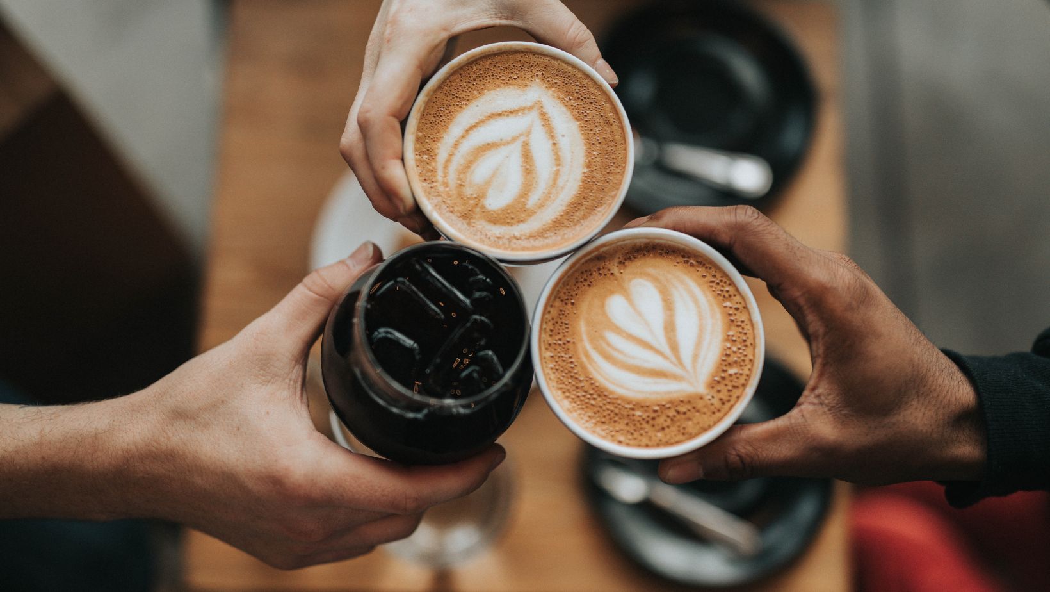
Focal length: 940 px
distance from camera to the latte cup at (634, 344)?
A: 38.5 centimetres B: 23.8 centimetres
A
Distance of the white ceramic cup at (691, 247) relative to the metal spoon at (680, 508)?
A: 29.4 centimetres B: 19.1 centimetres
B
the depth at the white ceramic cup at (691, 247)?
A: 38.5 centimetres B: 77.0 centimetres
A
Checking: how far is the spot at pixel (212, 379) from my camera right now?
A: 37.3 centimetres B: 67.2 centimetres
A
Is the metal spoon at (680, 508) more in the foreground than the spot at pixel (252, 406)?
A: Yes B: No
B
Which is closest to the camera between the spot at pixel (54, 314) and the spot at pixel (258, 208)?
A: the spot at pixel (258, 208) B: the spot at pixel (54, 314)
A
